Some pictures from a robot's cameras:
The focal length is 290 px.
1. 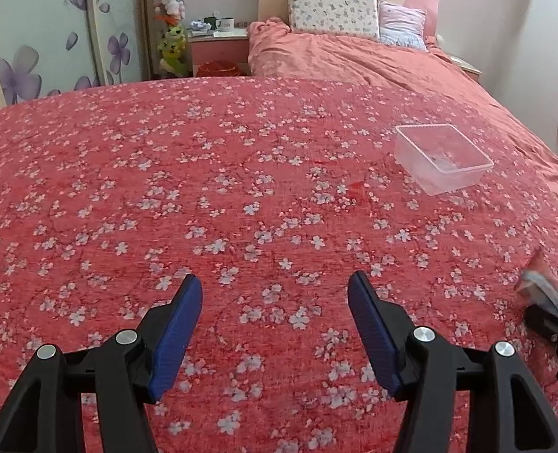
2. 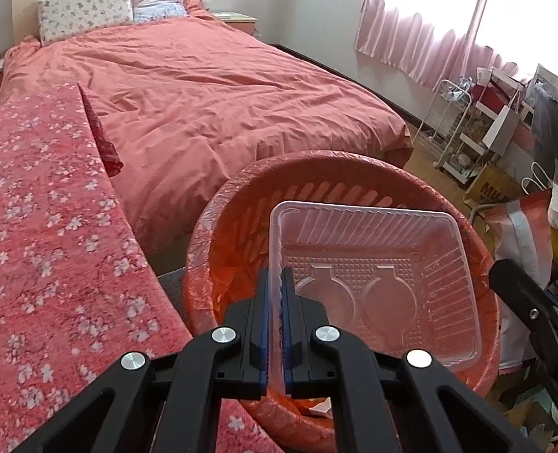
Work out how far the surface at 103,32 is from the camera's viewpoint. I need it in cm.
126.8
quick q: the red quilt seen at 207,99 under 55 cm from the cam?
No
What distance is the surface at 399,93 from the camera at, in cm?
207.8
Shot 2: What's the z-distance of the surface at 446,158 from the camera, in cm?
170.8
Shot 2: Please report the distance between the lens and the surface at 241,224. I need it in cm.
26.2
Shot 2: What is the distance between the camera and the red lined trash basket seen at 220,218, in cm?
21.4
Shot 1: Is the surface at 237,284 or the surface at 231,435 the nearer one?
surface at 231,435
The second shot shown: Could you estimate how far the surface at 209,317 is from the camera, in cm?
16.2
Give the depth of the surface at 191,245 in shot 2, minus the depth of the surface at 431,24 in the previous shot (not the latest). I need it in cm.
-157.2
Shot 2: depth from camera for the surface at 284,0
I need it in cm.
235.6
